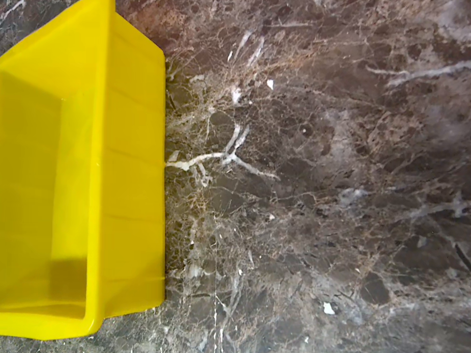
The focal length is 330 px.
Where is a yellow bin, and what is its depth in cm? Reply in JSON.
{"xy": [66, 266], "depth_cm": 33.2}
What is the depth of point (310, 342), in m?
0.208
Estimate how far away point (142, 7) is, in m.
0.345
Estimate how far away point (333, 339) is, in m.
0.201
